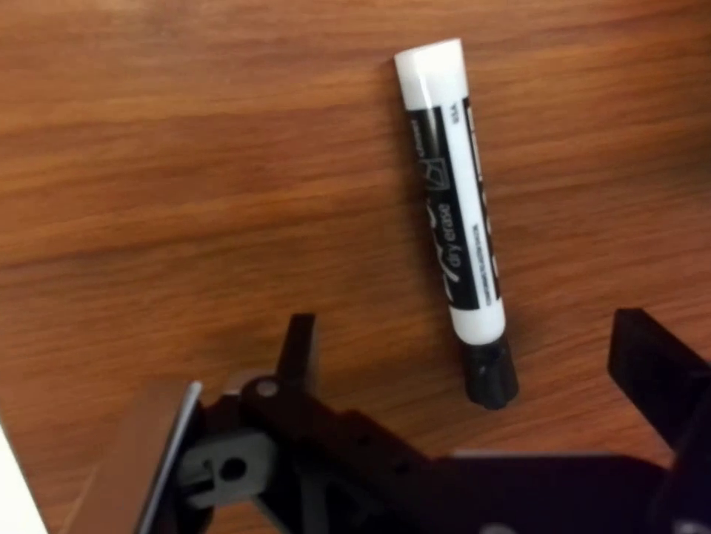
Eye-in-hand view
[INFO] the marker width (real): 1.6 cm.
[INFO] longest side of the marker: 11.1 cm.
